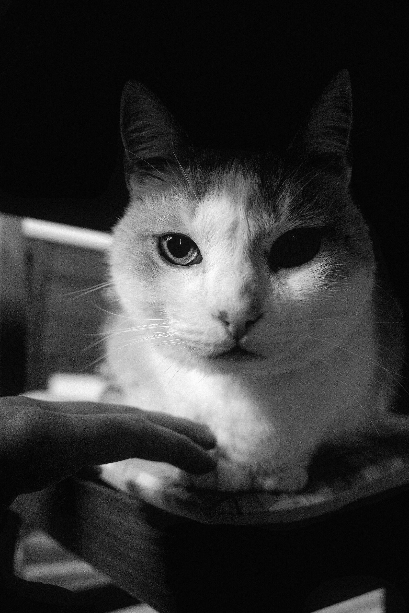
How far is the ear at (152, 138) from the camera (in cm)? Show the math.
Edges: (131, 80), (143, 193)
Real span ≈ 6.8 cm
Span in the image = sqrt((143 - 131)^2 + (193 - 80)^2) = 114 px
Focal length ≈ 480 px
Depth = focal length * real span / span in the image = 480 * 6.8 / 114 = 28.6 cm
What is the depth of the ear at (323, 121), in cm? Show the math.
Edges: (345, 70), (305, 168)
Real span ≈ 6.3 cm
Span in the image = sqrt((345 - 305)^2 + (168 - 70)^2) = 106 px
Depth = focal length * real span / span in the image = 480 * 6.3 / 106 = 28.5 cm
